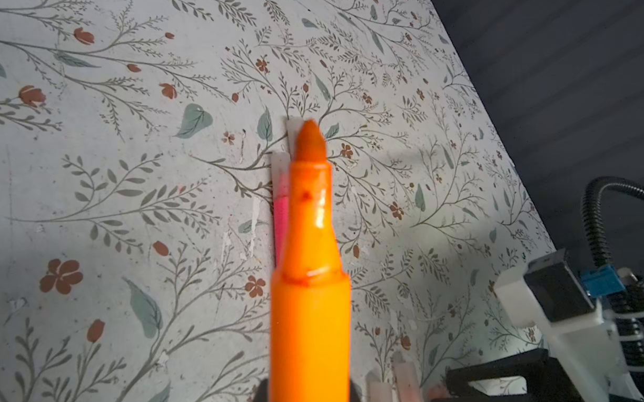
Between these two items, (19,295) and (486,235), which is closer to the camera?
(19,295)

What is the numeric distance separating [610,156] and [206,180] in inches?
24.99

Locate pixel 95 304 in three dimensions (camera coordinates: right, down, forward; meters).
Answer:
(-0.111, 0.047, 0.168)

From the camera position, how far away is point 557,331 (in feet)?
0.734

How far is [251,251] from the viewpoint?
235 mm

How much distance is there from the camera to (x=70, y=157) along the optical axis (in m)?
0.183

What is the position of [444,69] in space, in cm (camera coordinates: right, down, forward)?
(19.4, -19.9, 57.9)

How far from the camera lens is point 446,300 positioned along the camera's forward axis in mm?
355

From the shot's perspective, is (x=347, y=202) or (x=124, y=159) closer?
(x=124, y=159)

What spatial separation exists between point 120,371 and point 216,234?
8.5cm

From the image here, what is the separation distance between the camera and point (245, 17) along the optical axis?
0.316 meters

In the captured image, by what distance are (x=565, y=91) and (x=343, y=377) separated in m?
0.701

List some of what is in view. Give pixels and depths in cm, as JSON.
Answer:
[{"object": "orange pen", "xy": [308, 311], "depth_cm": 6.1}]

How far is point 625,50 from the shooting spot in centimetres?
54.9

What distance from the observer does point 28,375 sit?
0.471 ft

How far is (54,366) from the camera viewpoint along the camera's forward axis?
0.150 meters

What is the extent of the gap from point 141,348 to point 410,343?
21.1 cm

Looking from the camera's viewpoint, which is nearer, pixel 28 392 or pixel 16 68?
pixel 28 392
